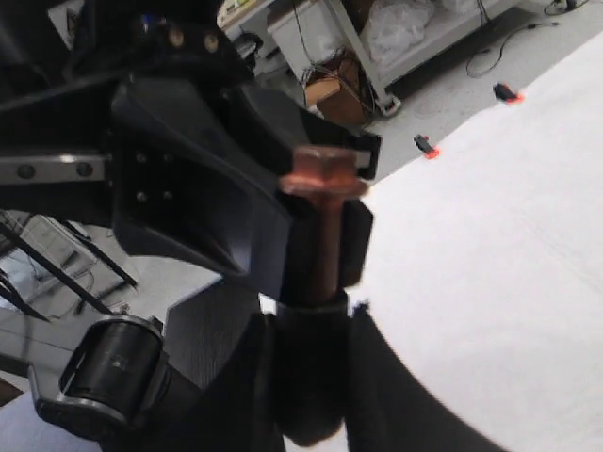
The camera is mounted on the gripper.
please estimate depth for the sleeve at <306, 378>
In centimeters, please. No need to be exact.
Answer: approx. 10 centimeters
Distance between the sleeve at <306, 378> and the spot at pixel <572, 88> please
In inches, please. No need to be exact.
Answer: approx. 24 inches
